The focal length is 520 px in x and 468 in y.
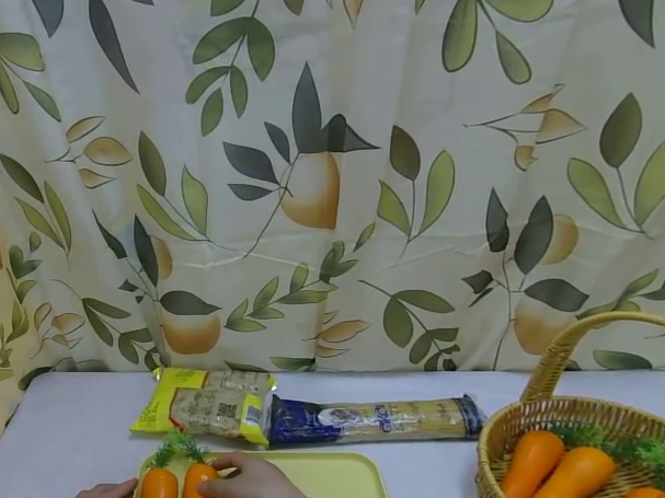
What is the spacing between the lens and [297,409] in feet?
2.368

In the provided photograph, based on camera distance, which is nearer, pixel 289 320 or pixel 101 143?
pixel 101 143

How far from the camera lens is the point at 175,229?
2.255ft

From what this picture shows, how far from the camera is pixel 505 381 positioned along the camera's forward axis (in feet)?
2.830

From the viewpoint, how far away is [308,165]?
681mm

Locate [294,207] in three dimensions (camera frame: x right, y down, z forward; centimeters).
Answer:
(-5.0, -6.0, 70.8)

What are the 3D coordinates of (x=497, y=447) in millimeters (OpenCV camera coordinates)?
(198, 274, 711)

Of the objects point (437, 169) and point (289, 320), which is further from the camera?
point (289, 320)

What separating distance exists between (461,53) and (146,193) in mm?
399

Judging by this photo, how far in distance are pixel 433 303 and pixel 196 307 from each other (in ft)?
1.075

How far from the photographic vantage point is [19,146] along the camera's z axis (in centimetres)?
60.0

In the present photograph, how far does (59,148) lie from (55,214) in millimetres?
105

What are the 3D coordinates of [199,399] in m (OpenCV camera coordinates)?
(-0.182, 0.236, 0.710)

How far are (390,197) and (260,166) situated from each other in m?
0.164

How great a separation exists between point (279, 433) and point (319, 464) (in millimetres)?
70

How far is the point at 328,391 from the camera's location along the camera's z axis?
31.52 inches

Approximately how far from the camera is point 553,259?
80.9cm

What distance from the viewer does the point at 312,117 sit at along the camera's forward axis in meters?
0.656

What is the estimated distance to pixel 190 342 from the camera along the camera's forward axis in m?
0.784

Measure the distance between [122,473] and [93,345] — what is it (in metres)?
0.258
